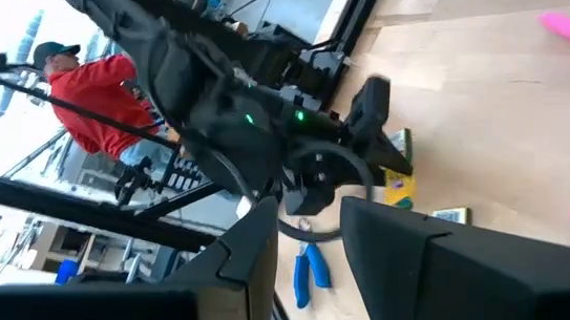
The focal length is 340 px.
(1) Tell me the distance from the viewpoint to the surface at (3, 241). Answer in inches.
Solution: 156.7 in.
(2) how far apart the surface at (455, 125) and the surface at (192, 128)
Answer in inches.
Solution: 10.8 in.
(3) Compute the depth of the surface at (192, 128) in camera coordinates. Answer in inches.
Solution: 11.3 in.
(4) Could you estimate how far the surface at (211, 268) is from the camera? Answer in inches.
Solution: 2.5 in.
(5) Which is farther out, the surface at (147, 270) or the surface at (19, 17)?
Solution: The surface at (19, 17).
